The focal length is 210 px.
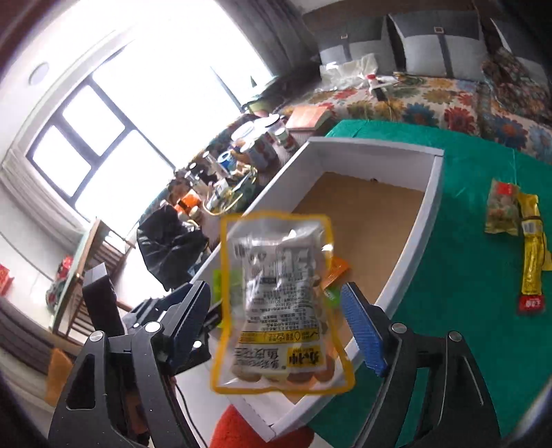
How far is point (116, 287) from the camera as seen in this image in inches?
84.04

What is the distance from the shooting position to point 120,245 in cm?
249.2

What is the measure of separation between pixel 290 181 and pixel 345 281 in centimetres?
24.9

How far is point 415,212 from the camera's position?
0.328 meters

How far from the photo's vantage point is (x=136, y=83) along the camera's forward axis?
6.148 ft

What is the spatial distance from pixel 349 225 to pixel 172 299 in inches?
13.20

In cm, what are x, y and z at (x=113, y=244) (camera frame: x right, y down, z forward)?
(-226.9, 22.6, 239.6)

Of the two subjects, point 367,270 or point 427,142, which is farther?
point 427,142

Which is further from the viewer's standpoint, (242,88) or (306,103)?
(242,88)

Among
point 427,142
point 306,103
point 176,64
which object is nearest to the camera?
point 427,142

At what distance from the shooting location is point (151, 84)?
2.020 meters

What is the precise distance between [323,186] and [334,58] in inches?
46.81

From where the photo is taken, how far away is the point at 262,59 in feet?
4.284

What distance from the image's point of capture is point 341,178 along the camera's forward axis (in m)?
0.481

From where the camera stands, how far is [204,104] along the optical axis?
8.650 ft

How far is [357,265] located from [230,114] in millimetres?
3285

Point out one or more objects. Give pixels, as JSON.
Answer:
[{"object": "peanut bag", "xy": [281, 303]}, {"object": "green tablecloth", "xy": [465, 275]}, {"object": "long yellow stick pack", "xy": [532, 261]}, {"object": "yellowish-green pouch", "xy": [502, 210]}]

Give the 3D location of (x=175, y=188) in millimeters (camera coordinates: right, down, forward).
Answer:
(-583, -236, 1152)
